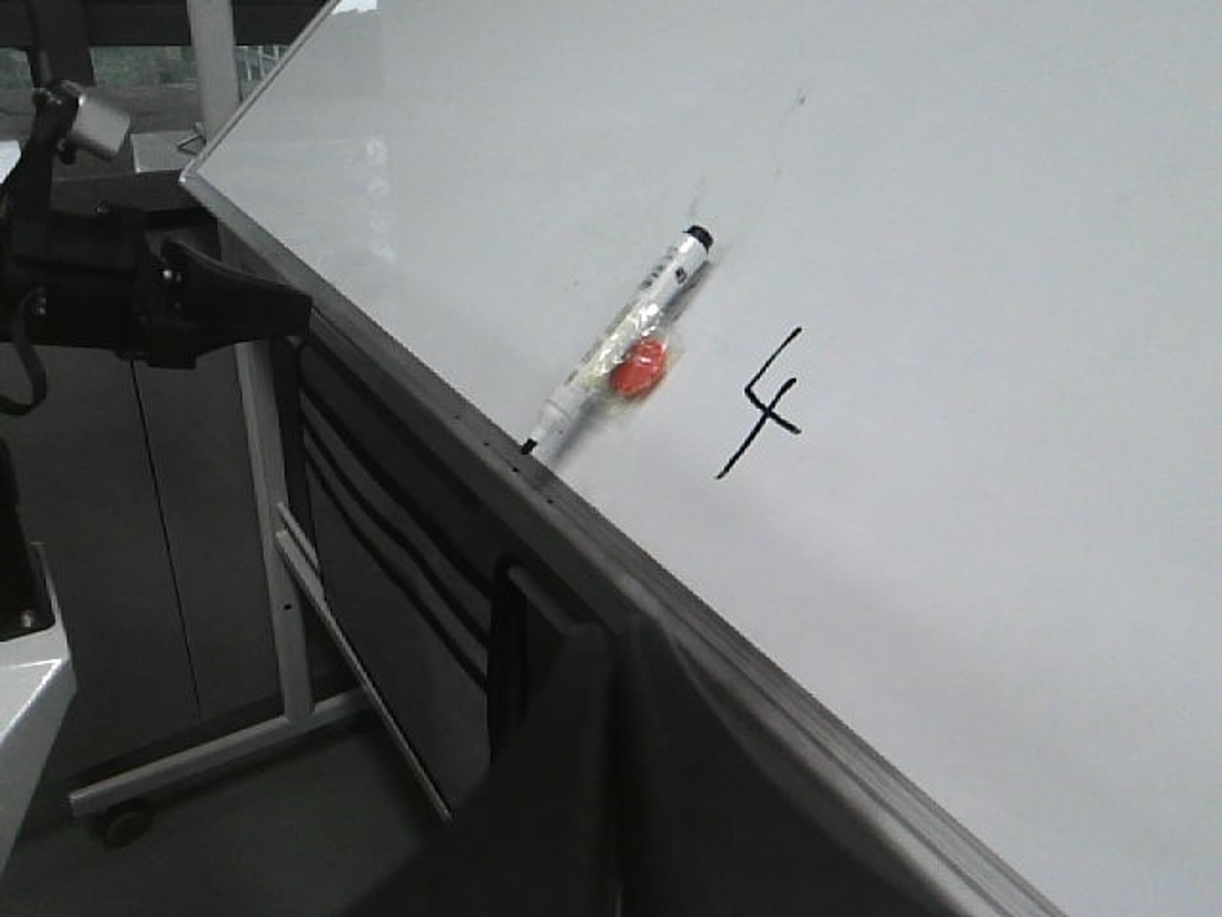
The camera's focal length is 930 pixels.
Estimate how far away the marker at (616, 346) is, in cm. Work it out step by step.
Actual span ≈ 12.5 cm
Edge pixels: (539, 443), (708, 234)
Span in the image = √((708 - 539)² + (443 - 234)²) = 269 px
Depth = focal length × actual span / span in the image = 930 × 12.5 / 269 = 43.2 cm
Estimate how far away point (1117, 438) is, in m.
0.295
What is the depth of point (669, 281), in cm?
42.1
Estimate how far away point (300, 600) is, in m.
1.258
